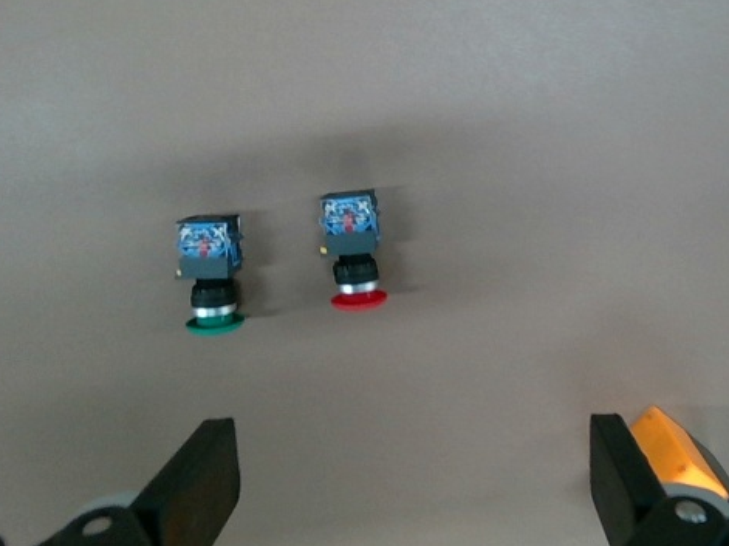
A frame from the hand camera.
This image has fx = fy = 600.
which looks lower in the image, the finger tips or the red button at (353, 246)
The finger tips.
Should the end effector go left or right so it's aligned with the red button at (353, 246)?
Left.
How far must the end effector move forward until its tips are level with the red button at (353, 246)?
24.2 centimetres.
